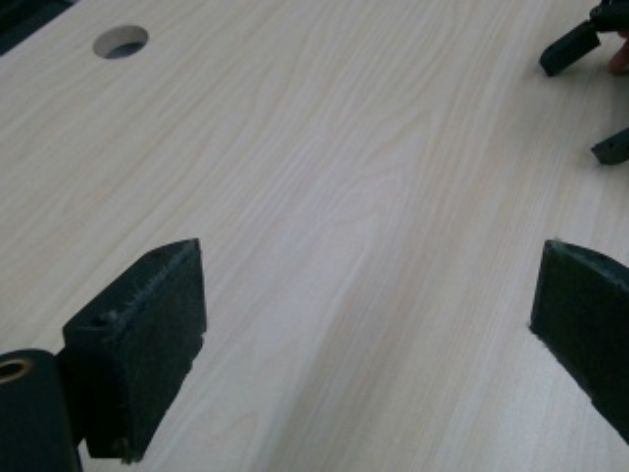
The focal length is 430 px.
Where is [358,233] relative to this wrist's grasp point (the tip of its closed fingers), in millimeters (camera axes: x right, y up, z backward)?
(13, 8, -156)

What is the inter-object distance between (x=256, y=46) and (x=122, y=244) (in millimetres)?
210

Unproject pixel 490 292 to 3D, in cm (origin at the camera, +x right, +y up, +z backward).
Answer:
(10.2, -3.2, -24.2)

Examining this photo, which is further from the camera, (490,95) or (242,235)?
(490,95)

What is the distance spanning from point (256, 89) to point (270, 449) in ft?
0.86

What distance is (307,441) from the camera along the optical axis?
20.9cm

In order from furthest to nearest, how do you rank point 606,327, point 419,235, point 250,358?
point 419,235
point 250,358
point 606,327

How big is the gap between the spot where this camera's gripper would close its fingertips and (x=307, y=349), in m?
0.13

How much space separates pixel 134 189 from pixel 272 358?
156 mm

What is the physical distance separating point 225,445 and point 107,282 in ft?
0.40

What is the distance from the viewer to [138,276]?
0.254 feet

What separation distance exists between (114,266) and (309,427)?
15.3 centimetres

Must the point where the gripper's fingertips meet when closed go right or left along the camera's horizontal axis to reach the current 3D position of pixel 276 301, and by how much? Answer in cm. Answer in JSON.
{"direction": "left", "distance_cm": 3.7}

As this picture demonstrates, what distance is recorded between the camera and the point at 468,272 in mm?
250

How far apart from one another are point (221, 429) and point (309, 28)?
1.091 ft

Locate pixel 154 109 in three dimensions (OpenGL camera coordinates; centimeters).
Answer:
(-12.6, 10.0, -33.9)

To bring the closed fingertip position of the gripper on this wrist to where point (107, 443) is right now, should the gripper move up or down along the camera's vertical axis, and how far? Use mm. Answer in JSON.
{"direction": "down", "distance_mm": 26}

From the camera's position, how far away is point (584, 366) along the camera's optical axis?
0.08 metres

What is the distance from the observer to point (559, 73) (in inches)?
13.13

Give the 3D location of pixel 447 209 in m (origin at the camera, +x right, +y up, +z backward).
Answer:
(0.086, 0.017, -0.274)

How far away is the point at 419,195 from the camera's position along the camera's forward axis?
280mm

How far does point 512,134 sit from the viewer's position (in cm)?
30.3

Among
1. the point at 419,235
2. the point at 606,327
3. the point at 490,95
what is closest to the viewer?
the point at 606,327

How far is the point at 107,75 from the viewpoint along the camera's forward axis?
1.192ft

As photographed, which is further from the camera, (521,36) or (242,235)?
(521,36)

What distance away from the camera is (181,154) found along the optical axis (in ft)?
1.02

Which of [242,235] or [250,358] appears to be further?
[242,235]
